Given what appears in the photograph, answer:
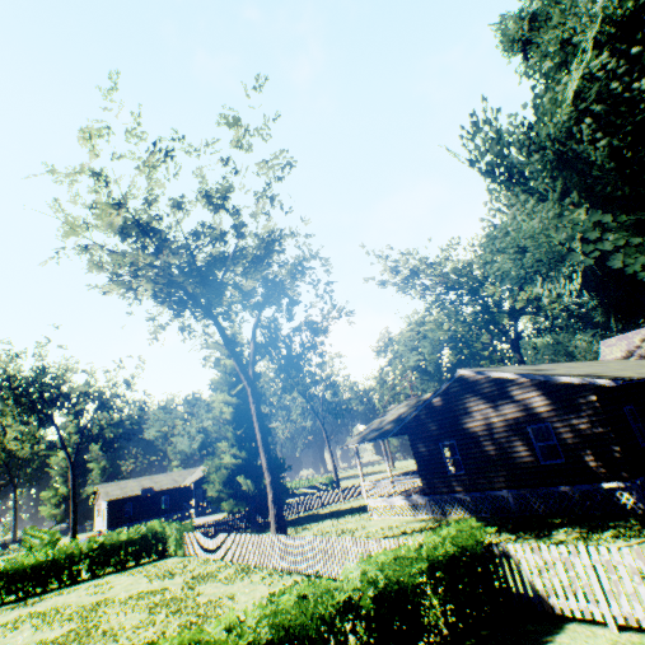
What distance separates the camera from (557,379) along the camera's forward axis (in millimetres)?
17413

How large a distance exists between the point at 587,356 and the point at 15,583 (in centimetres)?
8700

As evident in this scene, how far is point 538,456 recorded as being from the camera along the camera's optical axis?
60.8ft

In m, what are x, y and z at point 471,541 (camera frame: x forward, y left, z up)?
(9.63, -3.27, -4.81)

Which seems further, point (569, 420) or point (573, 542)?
point (569, 420)

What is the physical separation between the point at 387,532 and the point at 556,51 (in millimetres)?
23201

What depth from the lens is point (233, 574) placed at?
1877 cm

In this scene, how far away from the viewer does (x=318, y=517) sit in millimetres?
32446

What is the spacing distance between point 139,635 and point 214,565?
9.04 meters

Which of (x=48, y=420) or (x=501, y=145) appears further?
(x=48, y=420)

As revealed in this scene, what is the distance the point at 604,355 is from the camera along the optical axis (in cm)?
5328

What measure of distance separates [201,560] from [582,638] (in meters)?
21.0

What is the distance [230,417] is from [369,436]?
490 inches

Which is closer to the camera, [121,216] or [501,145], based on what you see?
[501,145]

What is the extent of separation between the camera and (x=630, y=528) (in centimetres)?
1422

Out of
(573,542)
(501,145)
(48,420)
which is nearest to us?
(573,542)

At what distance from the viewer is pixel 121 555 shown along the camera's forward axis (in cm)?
2669

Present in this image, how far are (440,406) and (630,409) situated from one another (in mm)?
8056

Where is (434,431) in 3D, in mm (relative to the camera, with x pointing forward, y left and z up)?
(22897, -5980, -5801)

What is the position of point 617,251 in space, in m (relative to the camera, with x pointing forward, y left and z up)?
(23.35, -16.43, 4.11)

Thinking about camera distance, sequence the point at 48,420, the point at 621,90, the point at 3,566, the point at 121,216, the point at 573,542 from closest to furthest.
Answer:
the point at 573,542
the point at 621,90
the point at 121,216
the point at 3,566
the point at 48,420

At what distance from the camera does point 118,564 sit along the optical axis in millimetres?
26539

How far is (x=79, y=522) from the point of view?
79203 mm
